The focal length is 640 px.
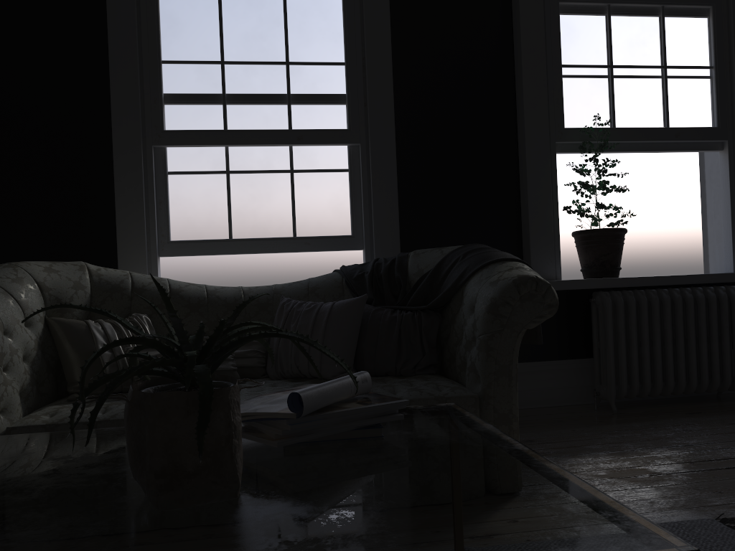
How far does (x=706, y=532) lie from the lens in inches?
87.7

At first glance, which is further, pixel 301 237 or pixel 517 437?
pixel 301 237

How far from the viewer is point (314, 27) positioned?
14.2 feet

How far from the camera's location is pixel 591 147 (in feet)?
15.2

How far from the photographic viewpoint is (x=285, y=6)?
428 cm

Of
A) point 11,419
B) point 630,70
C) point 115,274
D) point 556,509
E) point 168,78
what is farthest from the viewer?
point 630,70

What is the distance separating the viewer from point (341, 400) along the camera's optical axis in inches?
60.6

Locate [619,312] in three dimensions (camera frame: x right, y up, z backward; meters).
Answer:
(1.71, -0.16, -4.32)

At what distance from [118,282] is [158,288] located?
2.67 m

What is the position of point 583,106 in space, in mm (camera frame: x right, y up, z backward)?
(1561, 1316, -4607)

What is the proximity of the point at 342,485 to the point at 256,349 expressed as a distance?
94.6 inches

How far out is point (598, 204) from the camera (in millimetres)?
4275

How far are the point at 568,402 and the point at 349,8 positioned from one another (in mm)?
3169

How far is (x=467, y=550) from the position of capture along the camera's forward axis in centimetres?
83

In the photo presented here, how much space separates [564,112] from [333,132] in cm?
169

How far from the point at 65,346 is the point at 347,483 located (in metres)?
2.43

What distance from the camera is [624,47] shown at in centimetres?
466

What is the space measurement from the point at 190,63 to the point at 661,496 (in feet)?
12.1

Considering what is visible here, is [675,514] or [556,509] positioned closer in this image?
[556,509]

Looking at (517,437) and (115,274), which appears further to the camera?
(115,274)

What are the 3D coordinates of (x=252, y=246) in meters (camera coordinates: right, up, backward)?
(-0.77, 0.28, -4.27)

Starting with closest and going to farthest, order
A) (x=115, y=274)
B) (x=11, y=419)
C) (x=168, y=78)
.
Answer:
(x=11, y=419) < (x=115, y=274) < (x=168, y=78)

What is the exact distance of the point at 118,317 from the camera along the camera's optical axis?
114cm
